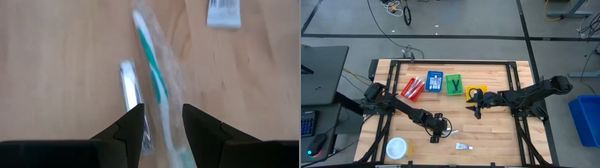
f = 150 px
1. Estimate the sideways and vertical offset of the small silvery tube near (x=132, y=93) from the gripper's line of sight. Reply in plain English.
Move 2.7cm to the left and 0.3cm up.
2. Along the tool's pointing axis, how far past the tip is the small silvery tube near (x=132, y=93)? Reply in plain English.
Approx. 2.5cm.
